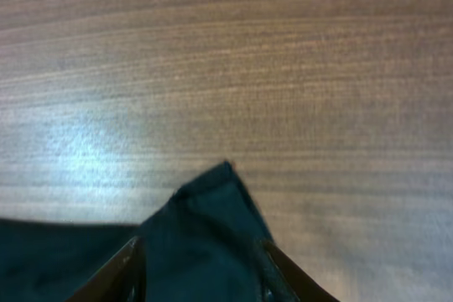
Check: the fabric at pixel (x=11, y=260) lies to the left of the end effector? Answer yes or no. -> Yes.
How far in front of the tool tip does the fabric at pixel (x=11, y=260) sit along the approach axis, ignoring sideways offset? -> About 8.6 cm.
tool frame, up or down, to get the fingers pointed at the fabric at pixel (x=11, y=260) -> Down.
